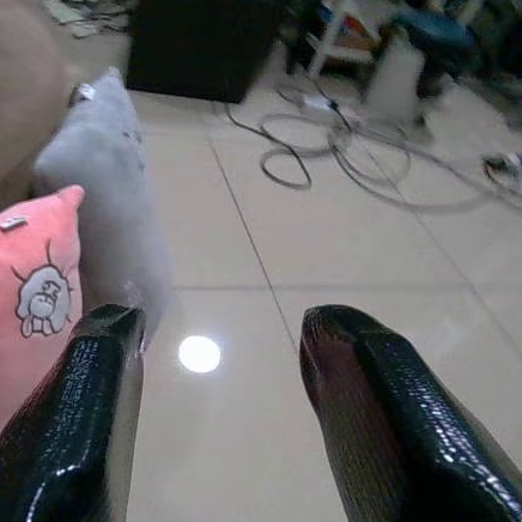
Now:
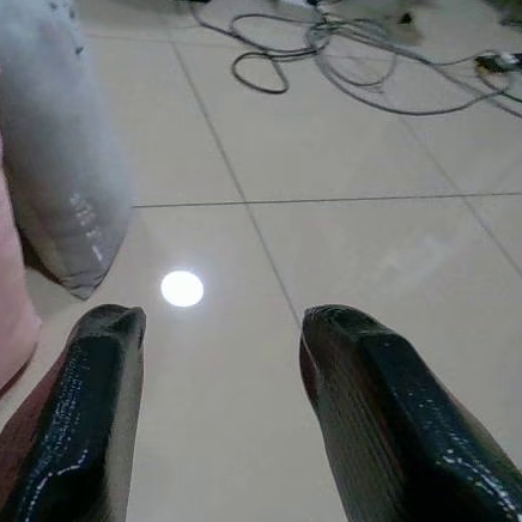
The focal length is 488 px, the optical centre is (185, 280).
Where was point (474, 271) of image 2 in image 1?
[483, 358]
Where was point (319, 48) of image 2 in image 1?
[340, 146]
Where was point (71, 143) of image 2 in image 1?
[129, 240]
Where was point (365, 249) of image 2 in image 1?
hidden
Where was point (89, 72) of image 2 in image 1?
[146, 182]
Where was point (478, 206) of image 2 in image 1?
[486, 296]
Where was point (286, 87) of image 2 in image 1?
[309, 182]
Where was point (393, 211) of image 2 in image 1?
[406, 298]
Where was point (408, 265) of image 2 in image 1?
[420, 350]
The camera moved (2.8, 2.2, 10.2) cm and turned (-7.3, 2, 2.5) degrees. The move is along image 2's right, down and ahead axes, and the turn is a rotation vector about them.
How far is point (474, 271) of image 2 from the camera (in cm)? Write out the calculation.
In image 1: (483, 358)
Lens distortion: small
Corrected for the turn = (483, 358) rotated by (7.3, -2, -2.5) degrees = (459, 282)
Disparity in x = 459 − 474 = -15 px
Pixels from centre = 459 − 185 = 274 px
Depth = (focal length × move right − pixels from centre × move ahead) ÷ disparity = (488 × 2.8 − 274 × 10.2) ÷ (-15) = (1366.4 − 2794.8) ÷ (-15) = -1428.4 ÷ (-15) = 95.2 cm
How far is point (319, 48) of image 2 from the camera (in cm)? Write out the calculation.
In image 1: (340, 146)
Lens distortion: small
Corrected for the turn = (340, 146) rotated by (7.3, -2, -2.5) degrees = (320, 72)
Disparity in y = 72 − 48 = 24 px
Pixels from centre = 72 − 280 = -208 px
Depth = (focal length × move down − pixels from centre × move ahead) ÷ disparity = (488 × 2.2 − (-208) × 10.2) ÷ 24 = (1073.6 − (-2121.6)) ÷ 24 = 3195.2 ÷ 24 = 133.1 cm
